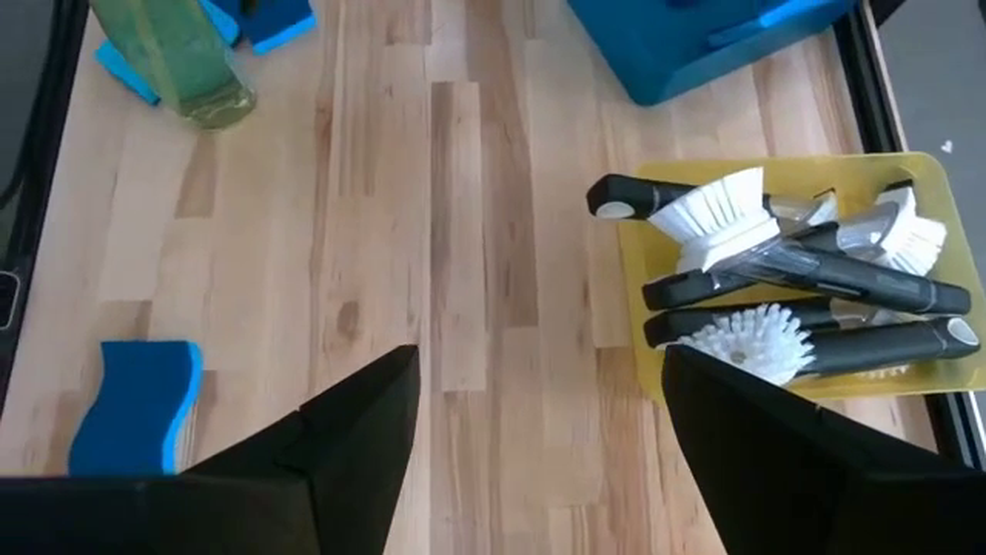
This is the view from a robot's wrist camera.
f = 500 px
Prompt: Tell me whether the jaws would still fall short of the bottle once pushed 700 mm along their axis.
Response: Nope

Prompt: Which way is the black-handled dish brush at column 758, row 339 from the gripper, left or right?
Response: right

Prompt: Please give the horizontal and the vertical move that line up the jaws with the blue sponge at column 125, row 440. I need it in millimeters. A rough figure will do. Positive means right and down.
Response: [-281, +178]

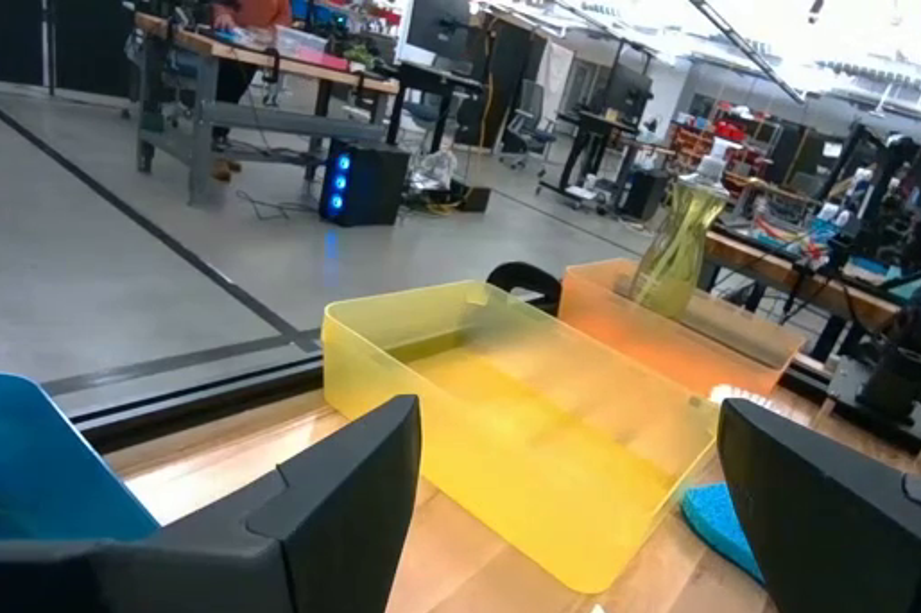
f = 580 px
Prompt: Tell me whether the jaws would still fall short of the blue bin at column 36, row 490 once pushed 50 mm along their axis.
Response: Yep

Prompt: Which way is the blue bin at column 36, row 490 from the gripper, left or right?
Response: left

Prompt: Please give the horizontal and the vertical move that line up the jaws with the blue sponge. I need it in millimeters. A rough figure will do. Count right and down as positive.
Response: [+112, +197]

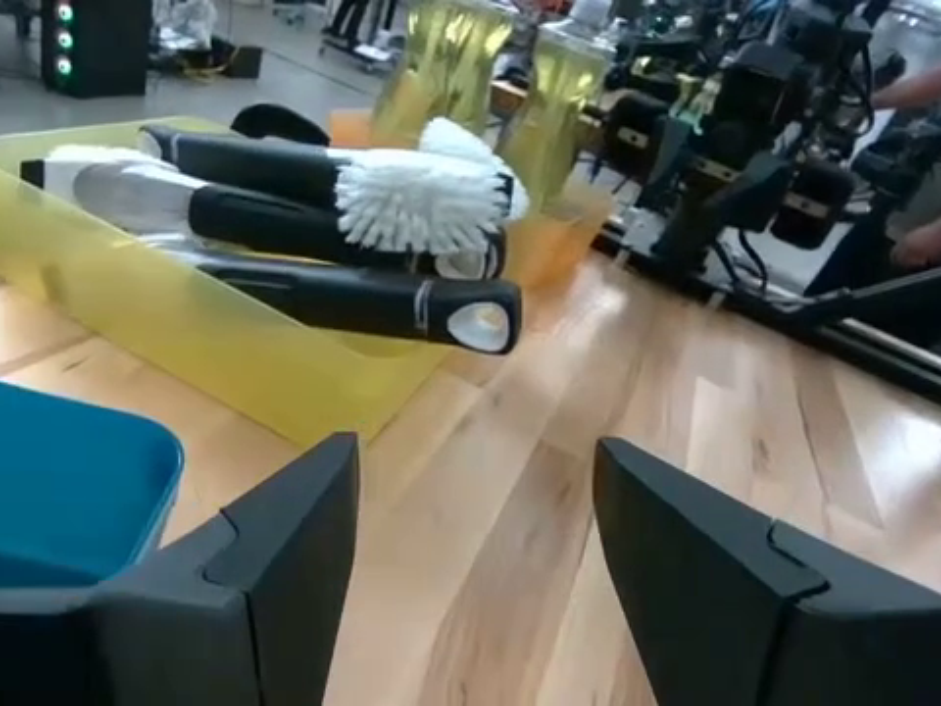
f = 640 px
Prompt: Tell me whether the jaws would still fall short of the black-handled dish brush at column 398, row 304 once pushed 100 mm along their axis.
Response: Yep

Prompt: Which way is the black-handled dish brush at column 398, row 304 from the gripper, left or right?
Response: left

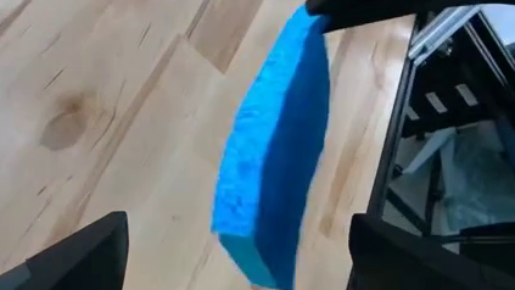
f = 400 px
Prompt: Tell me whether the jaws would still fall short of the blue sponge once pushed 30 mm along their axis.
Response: Nope

